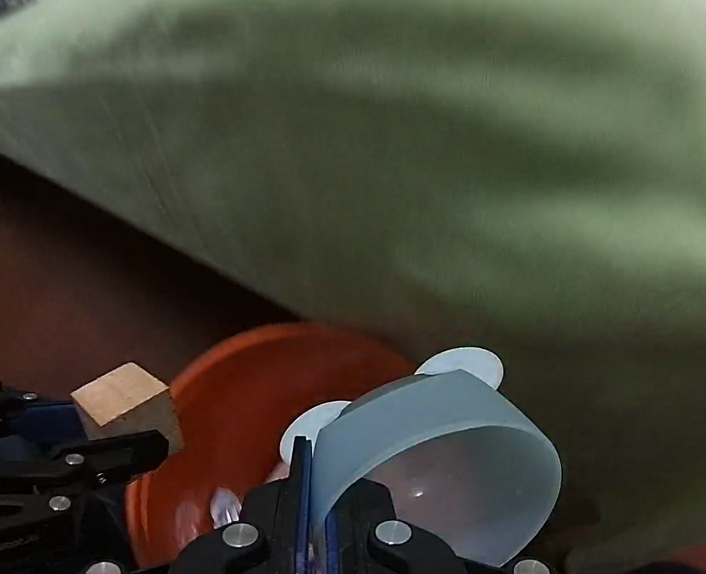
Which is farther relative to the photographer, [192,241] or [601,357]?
[192,241]

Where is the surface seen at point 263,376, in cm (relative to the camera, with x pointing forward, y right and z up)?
(34.5, -7.2, -7.2)

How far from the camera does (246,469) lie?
389 mm

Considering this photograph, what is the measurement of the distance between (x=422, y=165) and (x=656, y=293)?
0.097 metres

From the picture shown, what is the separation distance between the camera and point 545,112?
0.125 meters

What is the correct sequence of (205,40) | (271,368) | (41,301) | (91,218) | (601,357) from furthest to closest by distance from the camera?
(91,218) > (41,301) > (271,368) > (205,40) > (601,357)

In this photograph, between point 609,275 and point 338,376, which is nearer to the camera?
point 609,275

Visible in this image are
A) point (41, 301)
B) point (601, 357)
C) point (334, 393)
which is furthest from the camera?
point (41, 301)

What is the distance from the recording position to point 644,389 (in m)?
0.144

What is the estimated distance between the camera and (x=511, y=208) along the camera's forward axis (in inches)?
5.86

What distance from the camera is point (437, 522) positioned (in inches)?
5.05

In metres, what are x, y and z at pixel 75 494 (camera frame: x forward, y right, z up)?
(0.101, -0.082, -0.060)

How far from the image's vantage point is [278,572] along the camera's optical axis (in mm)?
66

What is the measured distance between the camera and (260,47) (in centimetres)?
17.1

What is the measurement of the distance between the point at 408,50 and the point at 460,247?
3.13 inches

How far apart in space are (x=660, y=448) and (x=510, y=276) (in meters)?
0.110

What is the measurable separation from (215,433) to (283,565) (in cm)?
30.8

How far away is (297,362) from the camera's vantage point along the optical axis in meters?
0.338

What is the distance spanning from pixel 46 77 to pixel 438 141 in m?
0.358

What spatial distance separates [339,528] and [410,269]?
13.9 centimetres

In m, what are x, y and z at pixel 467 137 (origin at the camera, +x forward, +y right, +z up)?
(0.146, 0.041, 0.053)

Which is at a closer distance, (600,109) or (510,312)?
(600,109)

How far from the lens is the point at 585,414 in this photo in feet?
0.597
